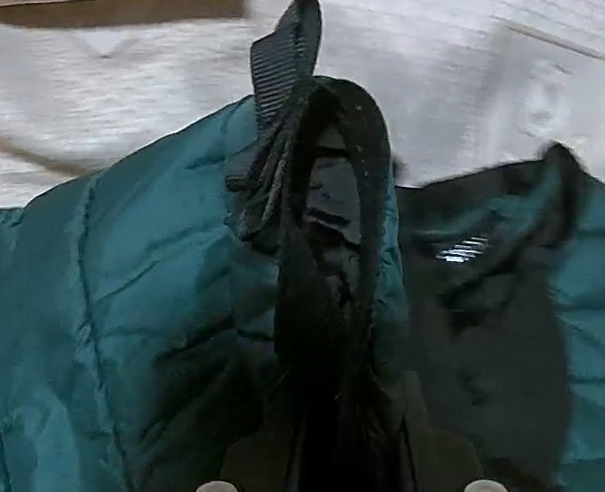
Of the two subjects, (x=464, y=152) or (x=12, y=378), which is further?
(x=464, y=152)

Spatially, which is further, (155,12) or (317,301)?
(155,12)

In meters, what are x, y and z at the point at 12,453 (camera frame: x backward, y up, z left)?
(-0.146, -0.063, 0.092)

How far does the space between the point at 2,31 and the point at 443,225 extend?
0.34m

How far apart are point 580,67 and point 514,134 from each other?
7.7 cm

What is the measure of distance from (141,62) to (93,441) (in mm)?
261

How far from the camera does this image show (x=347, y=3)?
0.30 meters

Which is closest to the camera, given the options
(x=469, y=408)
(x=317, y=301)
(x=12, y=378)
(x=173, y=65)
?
(x=317, y=301)

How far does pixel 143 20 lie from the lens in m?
0.36

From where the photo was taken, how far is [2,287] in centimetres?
17.6

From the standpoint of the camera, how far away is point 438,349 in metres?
0.31

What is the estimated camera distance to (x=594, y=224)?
340 millimetres

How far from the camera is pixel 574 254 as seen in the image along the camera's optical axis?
335 millimetres

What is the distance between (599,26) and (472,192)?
0.545ft

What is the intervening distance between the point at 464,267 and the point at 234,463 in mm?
269

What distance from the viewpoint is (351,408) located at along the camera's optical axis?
0.09m

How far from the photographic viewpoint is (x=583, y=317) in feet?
1.07

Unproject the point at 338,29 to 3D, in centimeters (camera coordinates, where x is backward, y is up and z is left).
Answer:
(-30.8, 12.8, -1.9)

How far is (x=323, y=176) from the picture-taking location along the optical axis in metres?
0.11

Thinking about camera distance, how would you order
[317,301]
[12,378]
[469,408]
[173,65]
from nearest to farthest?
[317,301] < [12,378] < [469,408] < [173,65]

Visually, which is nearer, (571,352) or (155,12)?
(571,352)

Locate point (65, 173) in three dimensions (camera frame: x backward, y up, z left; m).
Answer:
(-0.345, 0.048, 0.160)

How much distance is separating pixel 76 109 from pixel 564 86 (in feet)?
1.10
